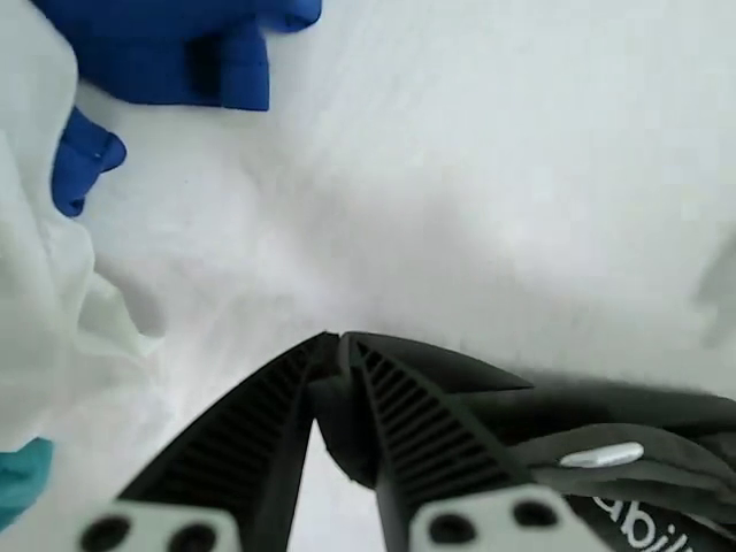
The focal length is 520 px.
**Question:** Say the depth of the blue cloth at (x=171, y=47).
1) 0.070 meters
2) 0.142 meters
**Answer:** 2

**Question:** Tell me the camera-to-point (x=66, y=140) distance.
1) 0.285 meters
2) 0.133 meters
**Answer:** 2

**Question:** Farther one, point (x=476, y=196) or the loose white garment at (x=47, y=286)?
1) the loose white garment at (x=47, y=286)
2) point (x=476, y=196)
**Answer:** 2

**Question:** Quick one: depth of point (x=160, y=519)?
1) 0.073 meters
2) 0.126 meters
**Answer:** 1

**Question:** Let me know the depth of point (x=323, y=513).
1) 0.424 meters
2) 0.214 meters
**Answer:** 2

